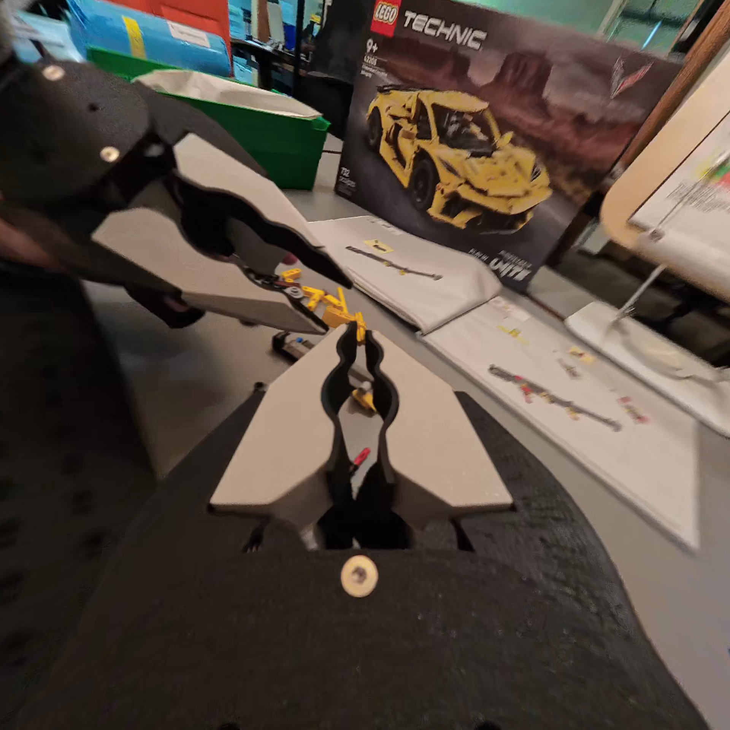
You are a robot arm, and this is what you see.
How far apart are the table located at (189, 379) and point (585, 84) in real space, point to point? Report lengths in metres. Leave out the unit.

0.502

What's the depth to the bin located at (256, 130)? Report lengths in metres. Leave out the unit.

0.434

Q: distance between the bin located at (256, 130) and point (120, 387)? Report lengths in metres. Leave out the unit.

0.423

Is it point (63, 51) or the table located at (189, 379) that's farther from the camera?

point (63, 51)

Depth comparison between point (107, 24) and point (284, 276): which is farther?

point (107, 24)

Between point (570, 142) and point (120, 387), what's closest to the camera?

point (120, 387)

